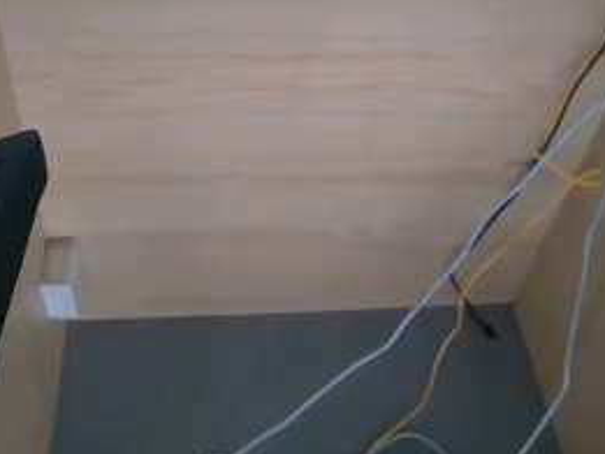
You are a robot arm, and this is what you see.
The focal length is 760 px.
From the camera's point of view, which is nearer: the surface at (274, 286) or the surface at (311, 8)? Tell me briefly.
Should be the surface at (311, 8).
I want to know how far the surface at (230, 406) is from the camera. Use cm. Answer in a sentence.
The depth is 109.9 centimetres.
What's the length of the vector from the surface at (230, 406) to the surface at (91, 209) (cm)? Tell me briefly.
Looks like 35.4 centimetres.
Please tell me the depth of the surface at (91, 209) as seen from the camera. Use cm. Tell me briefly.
About 96.1 centimetres.
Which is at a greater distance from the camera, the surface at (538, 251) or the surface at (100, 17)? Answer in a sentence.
The surface at (538, 251) sits farther back.
